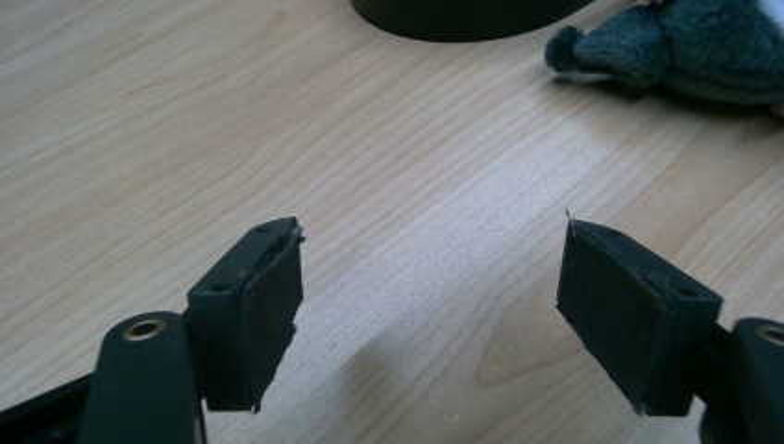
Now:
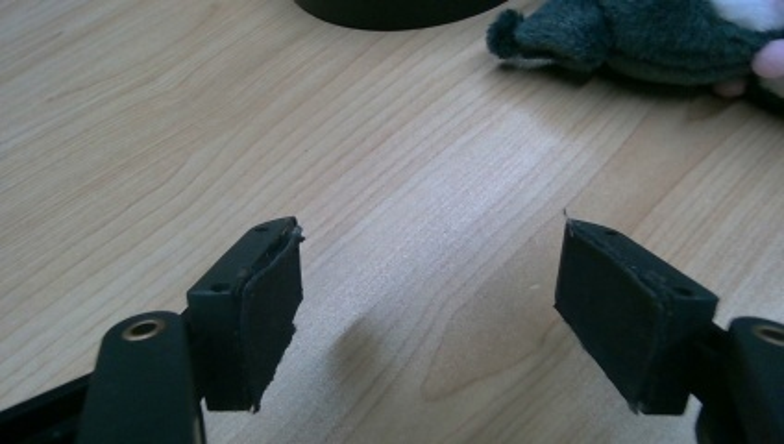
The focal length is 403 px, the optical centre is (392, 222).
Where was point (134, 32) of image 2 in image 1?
[206, 34]
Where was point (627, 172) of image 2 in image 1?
[681, 185]
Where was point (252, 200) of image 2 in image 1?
[315, 191]
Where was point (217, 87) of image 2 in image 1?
[283, 87]
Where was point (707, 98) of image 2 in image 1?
[764, 118]
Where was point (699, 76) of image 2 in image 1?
[759, 95]
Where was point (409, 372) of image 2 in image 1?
[464, 358]
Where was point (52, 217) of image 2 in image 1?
[131, 197]
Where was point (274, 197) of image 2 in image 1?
[336, 189]
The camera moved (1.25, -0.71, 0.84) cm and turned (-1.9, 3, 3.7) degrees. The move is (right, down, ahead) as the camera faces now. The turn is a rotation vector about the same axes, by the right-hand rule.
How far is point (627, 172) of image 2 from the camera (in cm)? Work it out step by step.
Same point in image 1: (681, 185)
Lens distortion: small
Corrected for the turn = (681, 185) rotated by (1.9, -3, -3.7) degrees = (648, 156)
Parallax in x = 648 − 627 = 21 px
Pixels from centre = 648 − 392 = 256 px
Depth = (focal length × move right − pixels from centre × move ahead) / parallax = (403 × 1.25 − 256 × 0.84) / 21 = (503.75 − 215.04) / 21 = 288.71 / 21 = 13.7 cm
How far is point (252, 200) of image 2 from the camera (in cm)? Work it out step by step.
Same point in image 1: (315, 191)
Lens distortion: small
Corrected for the turn = (315, 191) rotated by (1.9, -3, -3.7) degrees = (290, 183)
Parallax in x = 290 − 252 = 38 px
Pixels from centre = 290 − 392 = -102 px
Depth = (focal length × move right − pixels from centre × move ahead) / parallax = (403 × 1.25 − (-102) × 0.84) / 38 = (503.75 − (-85.68)) / 38 = 589.43 / 38 = 15.5 cm
